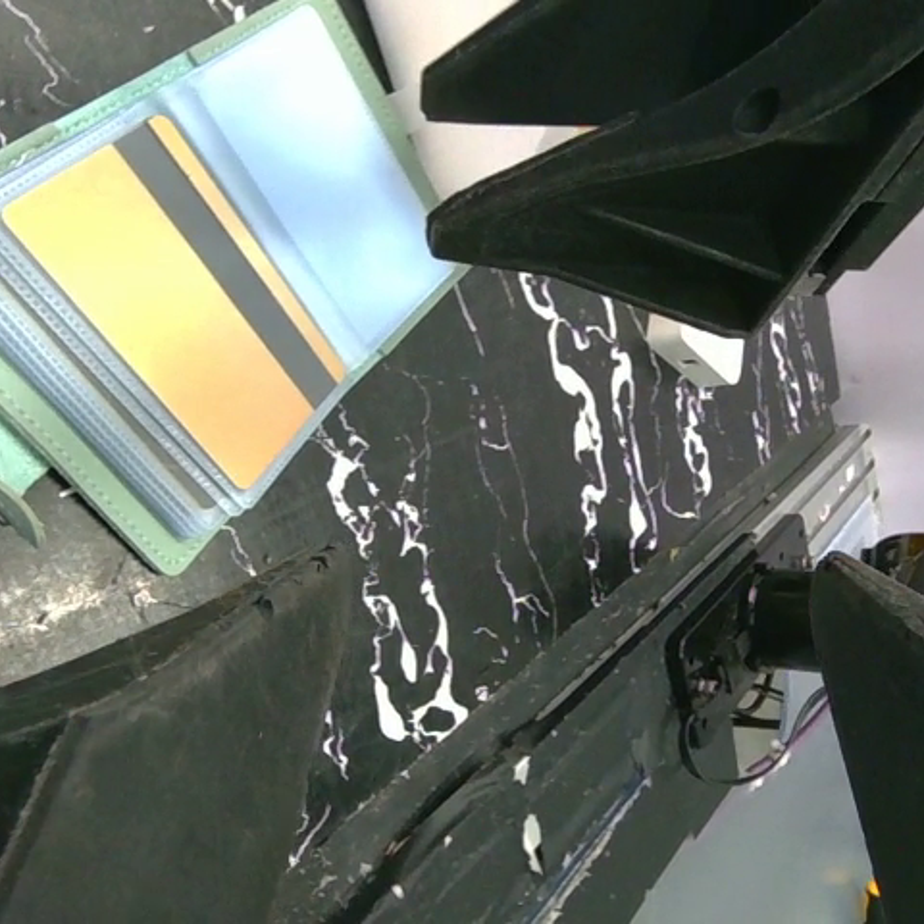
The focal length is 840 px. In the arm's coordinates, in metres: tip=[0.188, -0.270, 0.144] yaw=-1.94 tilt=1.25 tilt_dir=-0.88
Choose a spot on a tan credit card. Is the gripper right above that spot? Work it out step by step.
Tan credit card: pixel (131, 230)
Spot straight below the gripper: (174, 560)
Error right in the image ≈ -0.023 m
Error up in the image ≈ 0.081 m
Image right, in the arm's axes = (cos(yaw), sin(yaw)) = (cos(-1.94), sin(-1.94)) = (-0.361, -0.933)
Image up, in the arm's axes = (-sin(yaw), cos(yaw)) = (0.933, -0.361)
Move = error right × image right + error up × image up = -0.023 × (-0.361, -0.933) + 0.081 × (0.933, -0.361) = (0.084, -0.008) m
Goal = tip + move = (0.188, -0.270) + (0.084, -0.008) = (0.272, -0.278) m
Distance to move = √(0.084² + (-0.008)²) = 0.084 m
Lined up (within 0.02 m)? 0.084 ≥ 0.02, so no
